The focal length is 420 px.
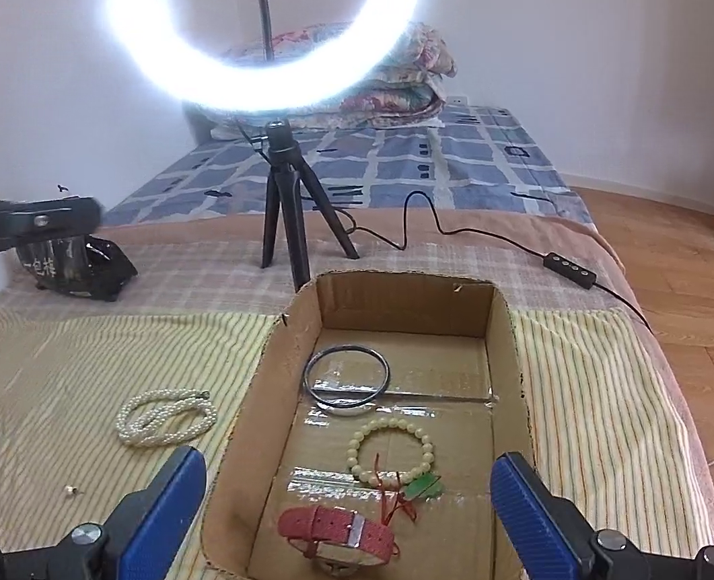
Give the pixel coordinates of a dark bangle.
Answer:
(348, 374)

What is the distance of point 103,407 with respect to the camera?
0.331 m

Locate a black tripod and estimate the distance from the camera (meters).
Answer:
(283, 186), 0.398 meters

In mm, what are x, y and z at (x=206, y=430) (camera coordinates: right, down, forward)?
(-122, 112, 307)

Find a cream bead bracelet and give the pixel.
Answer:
(392, 451)

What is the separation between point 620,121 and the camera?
1.347 meters

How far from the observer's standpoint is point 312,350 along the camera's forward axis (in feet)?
1.192

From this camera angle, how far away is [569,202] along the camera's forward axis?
2.183 ft

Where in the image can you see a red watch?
[337, 532]

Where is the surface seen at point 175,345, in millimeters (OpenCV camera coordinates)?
(-186, 54, 393)

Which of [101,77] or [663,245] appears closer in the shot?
[101,77]

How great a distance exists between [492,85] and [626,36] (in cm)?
62.8

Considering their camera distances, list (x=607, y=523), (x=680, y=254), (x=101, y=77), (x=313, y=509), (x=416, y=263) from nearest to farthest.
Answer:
(x=313, y=509) → (x=607, y=523) → (x=416, y=263) → (x=101, y=77) → (x=680, y=254)

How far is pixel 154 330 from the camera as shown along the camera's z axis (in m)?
0.418

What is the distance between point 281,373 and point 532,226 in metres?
0.431

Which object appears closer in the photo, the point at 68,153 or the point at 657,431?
the point at 657,431

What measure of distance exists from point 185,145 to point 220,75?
0.945 meters

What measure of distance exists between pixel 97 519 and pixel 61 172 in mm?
748

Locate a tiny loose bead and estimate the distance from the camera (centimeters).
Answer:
(71,488), 25.2 centimeters

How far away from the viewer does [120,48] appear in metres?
0.780

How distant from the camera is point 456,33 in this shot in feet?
4.307

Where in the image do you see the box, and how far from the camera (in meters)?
(246, 441), 0.240 meters

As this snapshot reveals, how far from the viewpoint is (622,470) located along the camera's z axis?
0.240 meters
